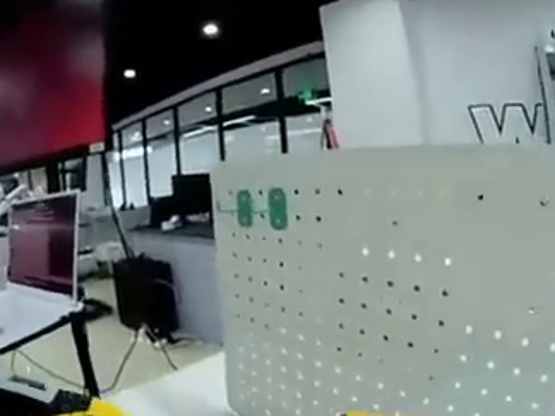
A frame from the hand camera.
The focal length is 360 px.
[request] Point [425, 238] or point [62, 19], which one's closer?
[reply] point [425, 238]
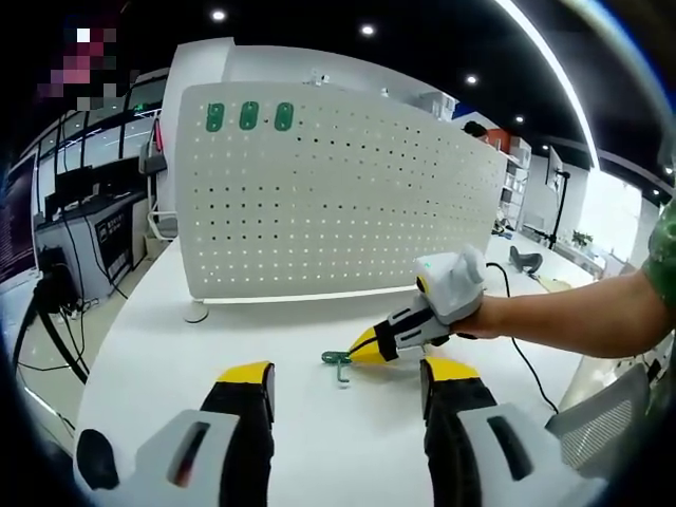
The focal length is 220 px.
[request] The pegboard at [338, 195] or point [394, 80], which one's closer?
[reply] the pegboard at [338, 195]
